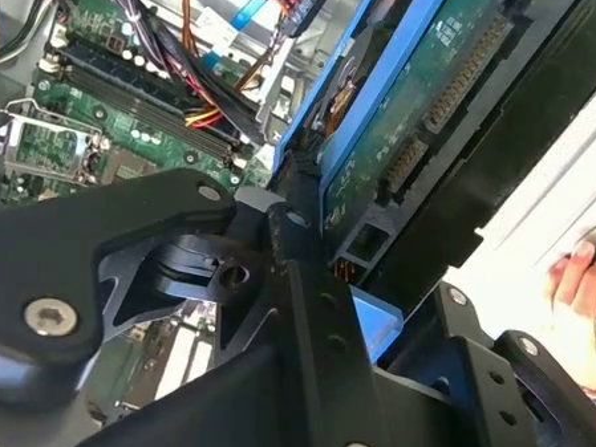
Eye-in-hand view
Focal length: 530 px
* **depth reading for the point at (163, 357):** 0.47 meters
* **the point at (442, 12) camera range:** 0.12 meters
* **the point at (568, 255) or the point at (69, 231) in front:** the point at (69, 231)
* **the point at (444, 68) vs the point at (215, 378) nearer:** the point at (215, 378)
